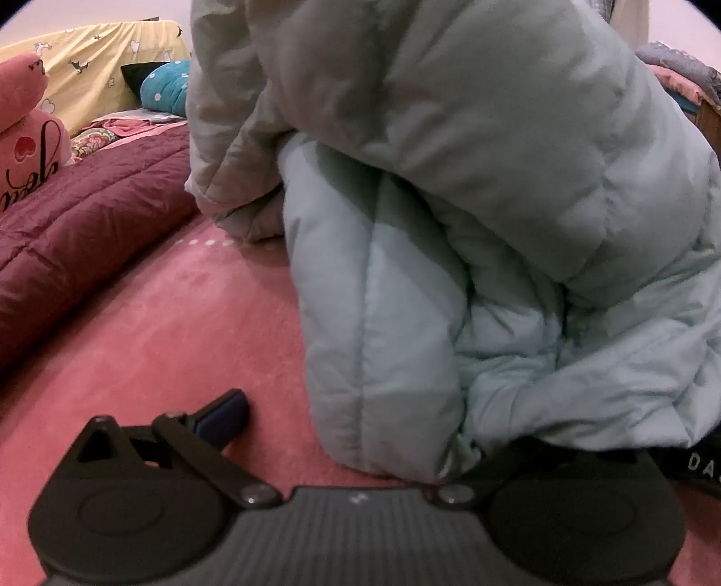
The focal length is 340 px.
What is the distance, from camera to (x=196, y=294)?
19.2 centimetres

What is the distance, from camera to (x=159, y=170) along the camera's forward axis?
0.239 metres

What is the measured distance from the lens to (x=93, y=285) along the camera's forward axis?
188 millimetres

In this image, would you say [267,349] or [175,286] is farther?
[175,286]

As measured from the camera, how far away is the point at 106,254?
0.191 meters

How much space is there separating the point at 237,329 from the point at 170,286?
0.236 feet

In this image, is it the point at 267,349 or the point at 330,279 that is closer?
the point at 330,279

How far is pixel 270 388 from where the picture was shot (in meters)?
0.142

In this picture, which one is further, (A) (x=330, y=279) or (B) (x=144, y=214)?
(B) (x=144, y=214)

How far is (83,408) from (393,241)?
0.543 ft

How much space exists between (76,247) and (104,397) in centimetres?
11.5

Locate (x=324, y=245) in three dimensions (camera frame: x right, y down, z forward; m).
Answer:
(-0.010, -0.021, 0.099)

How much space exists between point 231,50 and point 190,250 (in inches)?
6.62

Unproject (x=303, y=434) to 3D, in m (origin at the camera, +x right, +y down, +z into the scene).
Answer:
(-0.022, 0.046, 0.126)

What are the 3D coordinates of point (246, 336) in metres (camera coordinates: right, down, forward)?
(-0.057, 0.011, 0.166)

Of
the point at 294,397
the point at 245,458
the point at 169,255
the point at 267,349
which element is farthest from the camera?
the point at 169,255

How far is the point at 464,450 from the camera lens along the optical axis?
0.096m

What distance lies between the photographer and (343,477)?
0.113 metres

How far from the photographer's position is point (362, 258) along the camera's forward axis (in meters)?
0.098

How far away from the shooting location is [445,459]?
97 mm

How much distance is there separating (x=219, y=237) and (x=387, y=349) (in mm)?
209

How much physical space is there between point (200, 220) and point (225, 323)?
154 mm

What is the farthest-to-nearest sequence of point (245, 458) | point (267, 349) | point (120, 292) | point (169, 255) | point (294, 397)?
point (169, 255) > point (120, 292) > point (267, 349) > point (294, 397) > point (245, 458)
